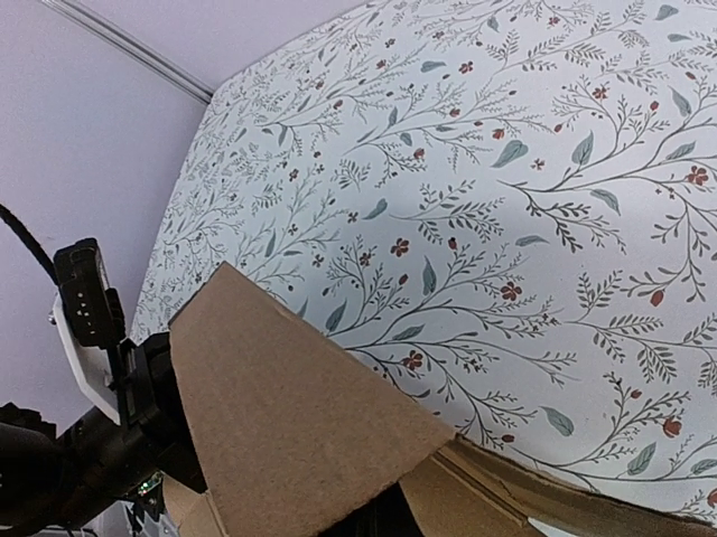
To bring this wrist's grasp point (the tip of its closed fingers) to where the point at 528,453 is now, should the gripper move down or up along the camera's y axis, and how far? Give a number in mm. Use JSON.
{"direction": "down", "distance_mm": 66}

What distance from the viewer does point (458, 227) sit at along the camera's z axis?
0.292 meters

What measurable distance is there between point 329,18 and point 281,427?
659 millimetres

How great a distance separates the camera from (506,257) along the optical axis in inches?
10.27

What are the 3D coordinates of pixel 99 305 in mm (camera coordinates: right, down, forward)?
(-127, 19, 156)

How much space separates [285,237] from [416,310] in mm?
191

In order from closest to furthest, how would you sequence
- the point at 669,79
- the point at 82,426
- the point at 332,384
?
the point at 332,384
the point at 82,426
the point at 669,79

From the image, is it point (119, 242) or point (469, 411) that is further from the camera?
point (119, 242)

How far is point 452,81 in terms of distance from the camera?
1.140 feet

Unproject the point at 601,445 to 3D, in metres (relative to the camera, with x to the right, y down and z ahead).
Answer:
(0.145, 0.108, 0.181)

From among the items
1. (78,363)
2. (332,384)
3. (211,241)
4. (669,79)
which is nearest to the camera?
(332,384)

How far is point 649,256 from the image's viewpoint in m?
0.197

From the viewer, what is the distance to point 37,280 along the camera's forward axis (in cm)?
52.3

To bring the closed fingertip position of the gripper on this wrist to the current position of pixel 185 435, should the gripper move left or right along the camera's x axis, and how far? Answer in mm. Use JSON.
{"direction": "left", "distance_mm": 92}

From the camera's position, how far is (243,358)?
12.8cm

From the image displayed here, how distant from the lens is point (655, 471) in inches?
6.04

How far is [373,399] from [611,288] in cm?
19.7

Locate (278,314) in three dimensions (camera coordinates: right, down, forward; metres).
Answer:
(-0.031, 0.019, 0.142)

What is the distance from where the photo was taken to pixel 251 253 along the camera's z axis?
45.1cm

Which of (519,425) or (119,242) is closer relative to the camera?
(519,425)

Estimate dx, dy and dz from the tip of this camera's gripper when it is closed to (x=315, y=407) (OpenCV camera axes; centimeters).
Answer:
(-1.3, -1.5, 0.3)

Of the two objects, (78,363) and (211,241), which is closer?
(78,363)

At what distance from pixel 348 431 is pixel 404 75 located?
402 mm

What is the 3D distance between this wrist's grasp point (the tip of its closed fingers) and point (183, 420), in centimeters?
12.7

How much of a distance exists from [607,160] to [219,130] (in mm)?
649

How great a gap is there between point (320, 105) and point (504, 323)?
369 millimetres

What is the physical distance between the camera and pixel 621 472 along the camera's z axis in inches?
6.56
